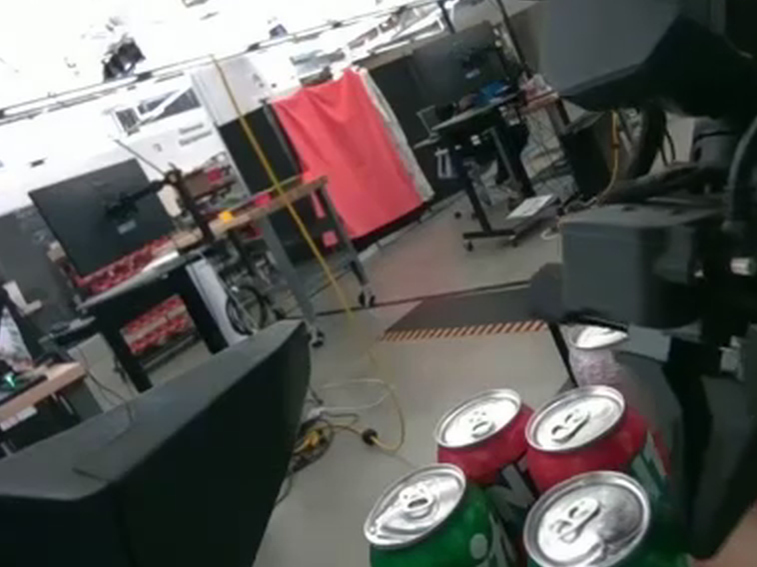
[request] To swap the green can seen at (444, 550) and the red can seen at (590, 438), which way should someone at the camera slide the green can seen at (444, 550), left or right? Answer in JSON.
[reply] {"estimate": "right"}
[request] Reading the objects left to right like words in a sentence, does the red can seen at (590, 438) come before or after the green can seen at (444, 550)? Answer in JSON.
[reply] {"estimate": "after"}
